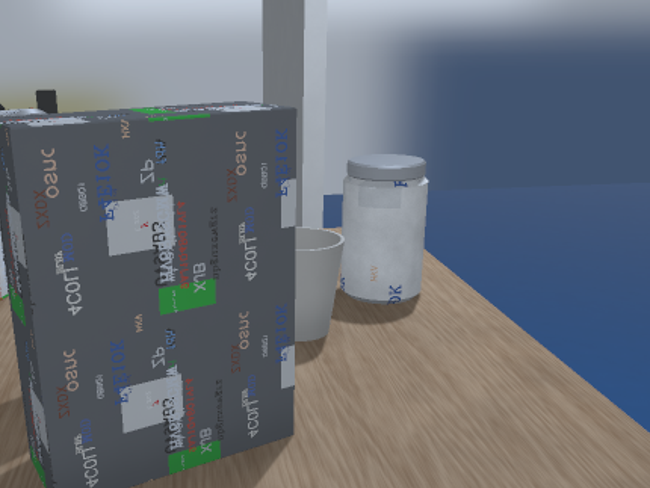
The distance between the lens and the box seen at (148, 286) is 37.8 cm.
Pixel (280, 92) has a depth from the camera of 207.7 cm.
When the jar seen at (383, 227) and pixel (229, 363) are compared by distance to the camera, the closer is pixel (229, 363).
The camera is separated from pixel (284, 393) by 45.3 cm.
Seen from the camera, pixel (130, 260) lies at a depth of 36.8 cm.
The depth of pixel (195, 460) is 42.3 cm.
